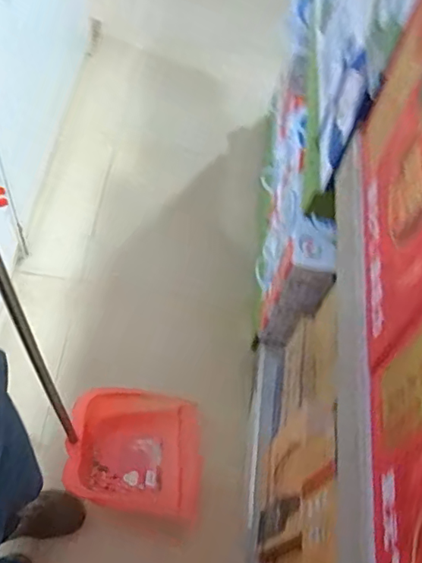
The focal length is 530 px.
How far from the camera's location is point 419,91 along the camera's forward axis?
0.657 m

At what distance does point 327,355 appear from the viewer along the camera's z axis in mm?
1211

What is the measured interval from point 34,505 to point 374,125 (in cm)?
103.5

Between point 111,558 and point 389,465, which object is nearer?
point 389,465

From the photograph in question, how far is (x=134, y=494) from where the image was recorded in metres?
1.097

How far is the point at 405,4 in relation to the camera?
80.9cm

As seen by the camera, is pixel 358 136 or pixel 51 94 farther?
pixel 51 94

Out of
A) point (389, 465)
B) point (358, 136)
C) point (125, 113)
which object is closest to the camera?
point (389, 465)

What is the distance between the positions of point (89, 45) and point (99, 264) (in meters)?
1.123

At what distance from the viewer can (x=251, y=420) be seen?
143.0 cm

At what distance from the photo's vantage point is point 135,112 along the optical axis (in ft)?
7.864

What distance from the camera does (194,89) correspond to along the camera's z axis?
7.913ft

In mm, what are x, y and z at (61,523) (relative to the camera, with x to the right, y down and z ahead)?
(-359, 579, 1179)

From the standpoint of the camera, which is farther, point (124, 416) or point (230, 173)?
point (230, 173)

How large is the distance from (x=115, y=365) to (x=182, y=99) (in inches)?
51.73

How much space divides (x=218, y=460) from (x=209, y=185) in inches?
41.65

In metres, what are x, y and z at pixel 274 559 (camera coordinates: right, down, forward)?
(0.133, 0.580, 1.062)

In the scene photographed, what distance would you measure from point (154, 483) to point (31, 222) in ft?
4.340

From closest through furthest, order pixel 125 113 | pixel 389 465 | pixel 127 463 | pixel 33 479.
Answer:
pixel 389 465, pixel 33 479, pixel 127 463, pixel 125 113

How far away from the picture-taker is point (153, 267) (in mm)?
1871

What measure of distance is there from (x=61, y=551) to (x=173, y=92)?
75.12 inches

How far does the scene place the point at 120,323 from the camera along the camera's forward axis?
5.660ft

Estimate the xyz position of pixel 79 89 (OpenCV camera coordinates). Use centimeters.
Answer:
(-59.0, -84.0, 240.7)
